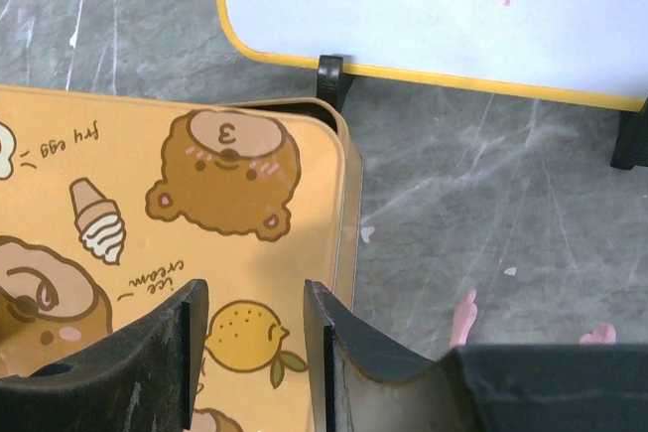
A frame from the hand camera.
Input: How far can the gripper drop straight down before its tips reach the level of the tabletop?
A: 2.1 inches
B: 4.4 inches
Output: B
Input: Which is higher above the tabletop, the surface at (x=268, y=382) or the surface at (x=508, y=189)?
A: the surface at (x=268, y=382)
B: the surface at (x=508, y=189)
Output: A
